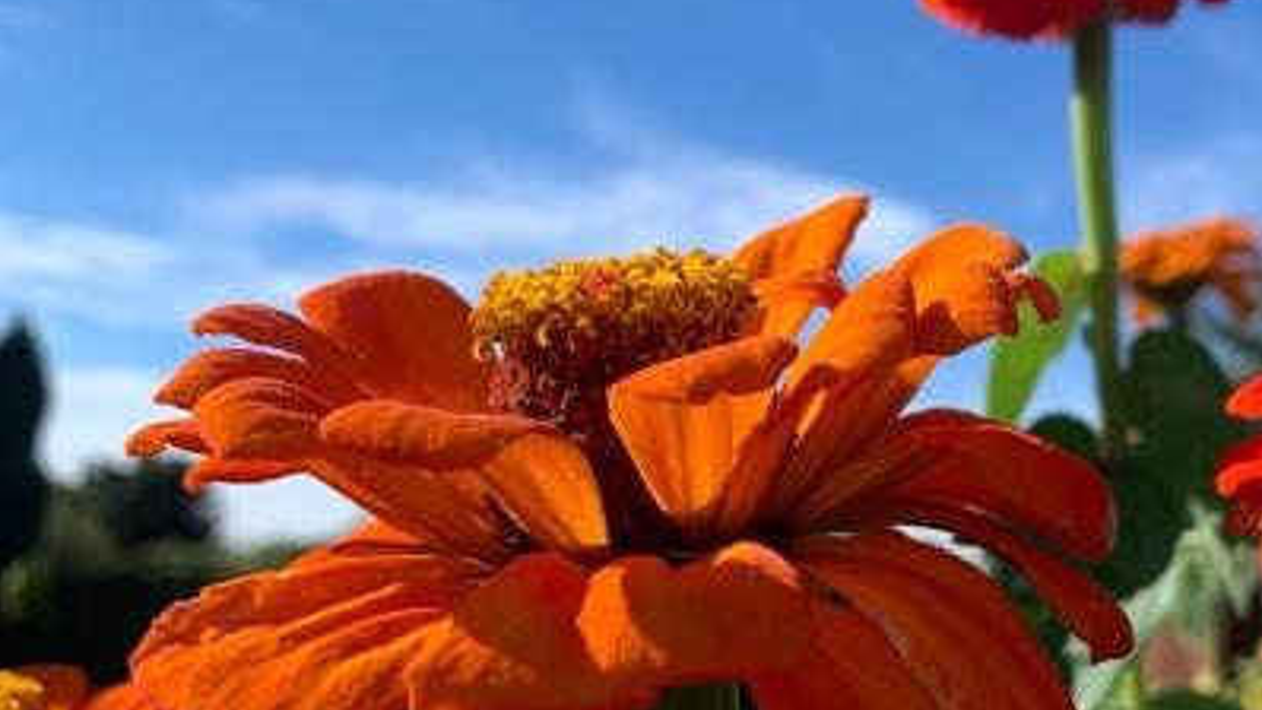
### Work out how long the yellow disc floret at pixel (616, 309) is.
about 28 mm

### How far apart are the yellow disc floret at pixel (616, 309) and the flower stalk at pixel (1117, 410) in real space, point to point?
about 209 mm

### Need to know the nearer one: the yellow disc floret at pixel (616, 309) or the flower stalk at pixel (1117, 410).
the yellow disc floret

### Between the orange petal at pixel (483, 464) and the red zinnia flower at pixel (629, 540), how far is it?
about 21 mm

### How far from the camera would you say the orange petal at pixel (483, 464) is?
about 228 mm

